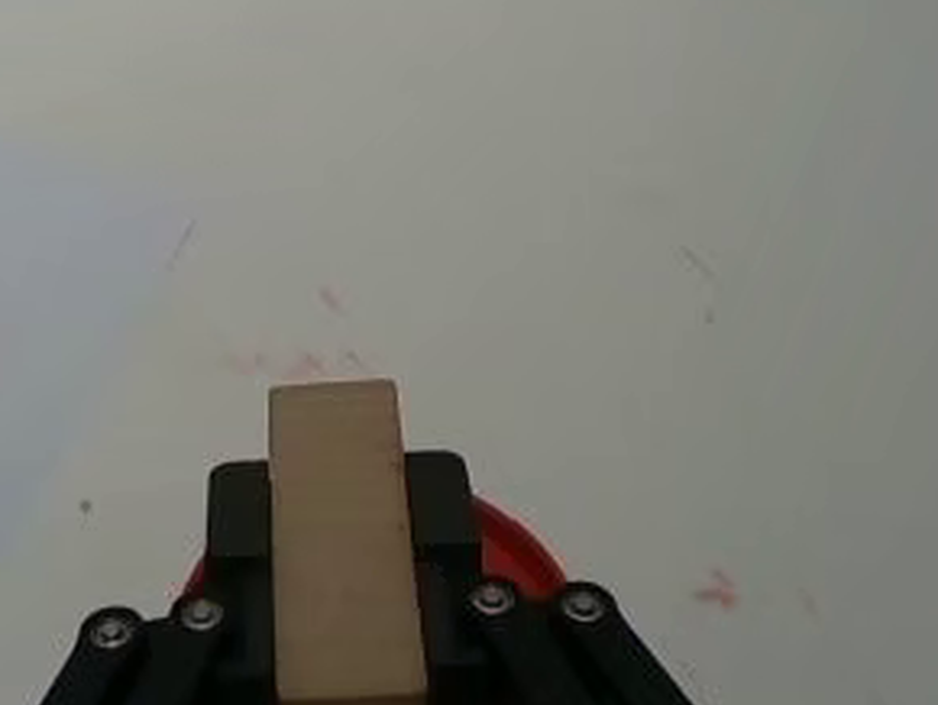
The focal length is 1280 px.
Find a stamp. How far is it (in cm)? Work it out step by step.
Location: (338, 567)
Edges: (274, 572), (413, 566)
Span in pixels = sqrt((413 - 274)^2 + (572 - 566)^2) = 139 px
Physical span: about 1.6 cm
Distance = focal length * physical span / span in pixels = 1280 * 1.6 / 139 = 14.7 cm
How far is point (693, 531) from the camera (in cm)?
24.3
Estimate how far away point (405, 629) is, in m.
0.142
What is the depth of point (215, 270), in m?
0.282
